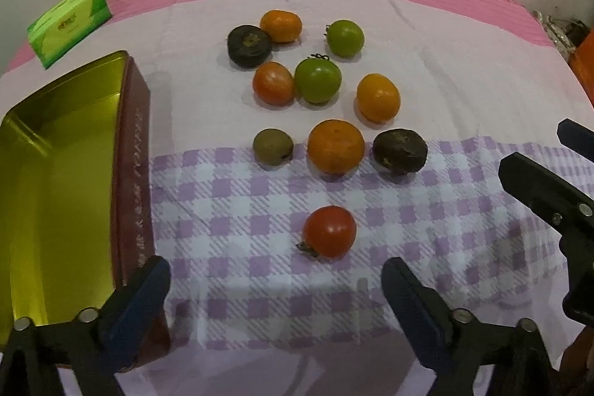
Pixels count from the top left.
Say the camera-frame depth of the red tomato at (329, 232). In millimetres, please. 142 mm
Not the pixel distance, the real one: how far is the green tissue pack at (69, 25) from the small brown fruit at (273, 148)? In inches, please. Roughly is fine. 14 in
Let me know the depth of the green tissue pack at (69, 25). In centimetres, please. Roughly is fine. 25 cm
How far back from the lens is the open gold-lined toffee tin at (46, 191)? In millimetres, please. 182 mm
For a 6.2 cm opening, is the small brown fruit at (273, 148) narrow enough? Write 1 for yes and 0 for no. 1
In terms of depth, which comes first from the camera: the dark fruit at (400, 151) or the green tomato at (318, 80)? The dark fruit
